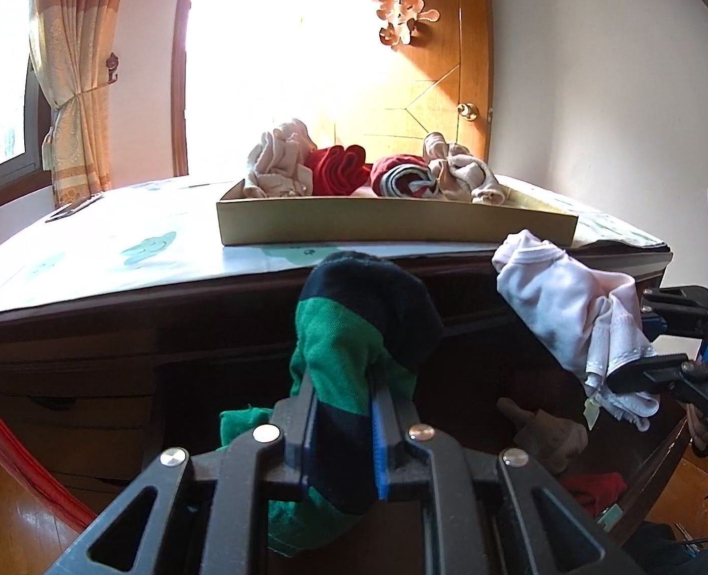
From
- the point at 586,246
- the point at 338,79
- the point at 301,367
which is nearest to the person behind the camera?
the point at 301,367

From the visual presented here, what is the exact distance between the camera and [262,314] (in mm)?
153

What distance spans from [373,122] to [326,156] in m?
1.108

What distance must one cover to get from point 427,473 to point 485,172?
341 mm

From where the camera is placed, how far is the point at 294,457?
68 millimetres

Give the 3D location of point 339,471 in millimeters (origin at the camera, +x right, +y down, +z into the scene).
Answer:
(-4, 59, 87)

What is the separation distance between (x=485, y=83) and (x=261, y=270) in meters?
1.100

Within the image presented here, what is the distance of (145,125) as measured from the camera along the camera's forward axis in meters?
0.814

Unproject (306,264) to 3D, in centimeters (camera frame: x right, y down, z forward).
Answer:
(-2.5, -1.2, 16.0)

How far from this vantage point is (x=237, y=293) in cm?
14.4

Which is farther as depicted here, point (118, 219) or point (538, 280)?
point (118, 219)

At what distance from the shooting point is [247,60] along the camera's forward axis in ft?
3.292

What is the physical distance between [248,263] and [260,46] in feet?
4.556

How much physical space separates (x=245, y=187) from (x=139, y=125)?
993mm

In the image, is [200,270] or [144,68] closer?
[200,270]

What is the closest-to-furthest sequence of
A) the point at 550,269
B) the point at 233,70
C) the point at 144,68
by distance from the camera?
the point at 550,269
the point at 144,68
the point at 233,70

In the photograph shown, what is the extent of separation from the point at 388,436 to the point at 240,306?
103mm

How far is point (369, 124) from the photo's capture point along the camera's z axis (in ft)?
4.038

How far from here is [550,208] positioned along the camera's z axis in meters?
0.265

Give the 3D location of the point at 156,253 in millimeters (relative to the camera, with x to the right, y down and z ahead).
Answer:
(-130, -23, 174)

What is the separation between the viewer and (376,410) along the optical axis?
0.275 ft

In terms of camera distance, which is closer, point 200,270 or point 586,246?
point 200,270

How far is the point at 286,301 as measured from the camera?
0.154m
